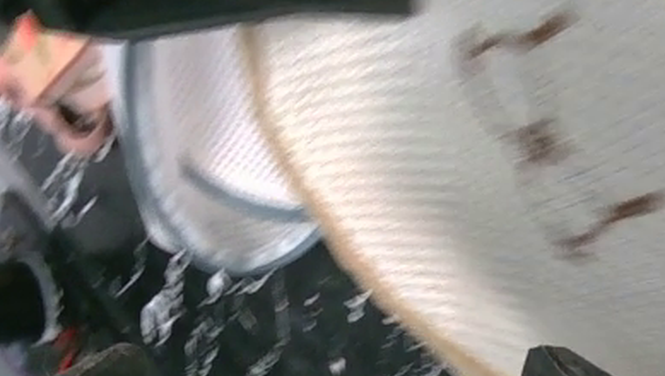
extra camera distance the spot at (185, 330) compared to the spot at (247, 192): 0.104 metres
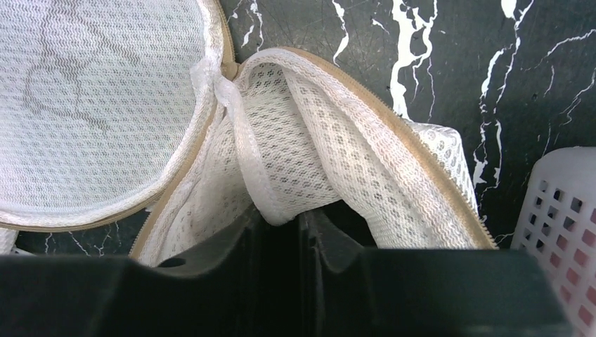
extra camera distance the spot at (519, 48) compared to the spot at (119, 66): 0.025 metres
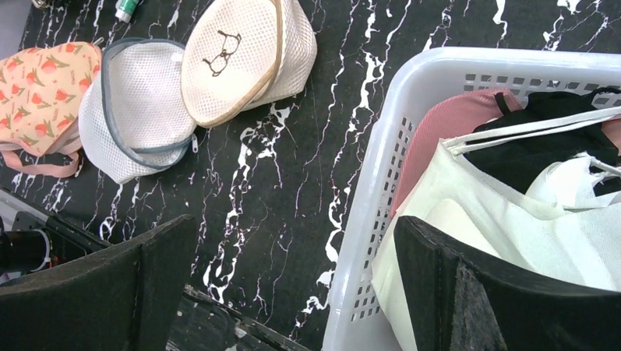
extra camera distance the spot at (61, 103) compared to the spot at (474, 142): 0.304 metres
